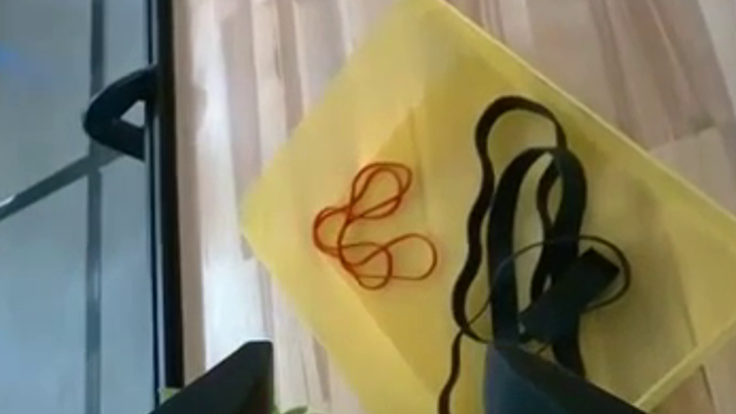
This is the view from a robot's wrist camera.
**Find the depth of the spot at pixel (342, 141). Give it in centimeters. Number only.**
46.2

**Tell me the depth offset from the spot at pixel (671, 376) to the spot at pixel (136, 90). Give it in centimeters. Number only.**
32.7

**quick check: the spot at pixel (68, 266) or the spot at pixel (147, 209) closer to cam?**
spot at pixel (147, 209)

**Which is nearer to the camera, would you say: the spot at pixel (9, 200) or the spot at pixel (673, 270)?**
spot at pixel (673, 270)

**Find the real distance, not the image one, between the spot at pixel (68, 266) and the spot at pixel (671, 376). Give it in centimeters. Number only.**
221.2

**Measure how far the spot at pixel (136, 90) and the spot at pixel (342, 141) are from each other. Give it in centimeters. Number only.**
24.9

